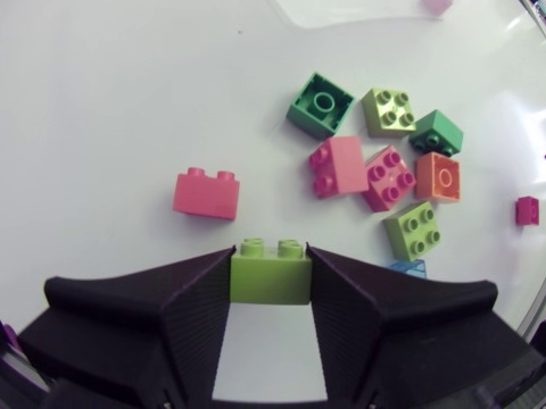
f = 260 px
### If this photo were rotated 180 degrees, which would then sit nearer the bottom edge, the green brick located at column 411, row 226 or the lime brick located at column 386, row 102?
the lime brick

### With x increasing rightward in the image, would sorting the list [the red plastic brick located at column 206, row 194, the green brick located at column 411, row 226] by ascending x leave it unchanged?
yes

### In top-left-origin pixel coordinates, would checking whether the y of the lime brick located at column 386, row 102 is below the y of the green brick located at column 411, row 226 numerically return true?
yes

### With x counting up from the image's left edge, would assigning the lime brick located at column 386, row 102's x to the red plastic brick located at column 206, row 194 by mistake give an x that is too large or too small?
too large

